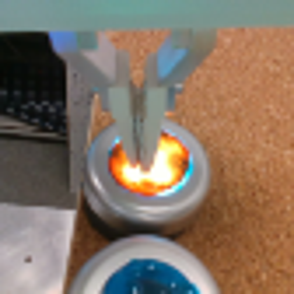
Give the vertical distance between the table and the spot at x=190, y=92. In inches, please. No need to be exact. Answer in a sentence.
The spot at x=190, y=92 is 0 in above the table.
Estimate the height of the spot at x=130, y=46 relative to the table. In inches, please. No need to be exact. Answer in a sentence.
Measured up from the table, the spot at x=130, y=46 is at 0 in.
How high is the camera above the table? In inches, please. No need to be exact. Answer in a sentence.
The lens's height over the table is 8 in.
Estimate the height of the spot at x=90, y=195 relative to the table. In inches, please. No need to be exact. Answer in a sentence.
Relative to the table, the height of the spot at x=90, y=195 is 1 in.
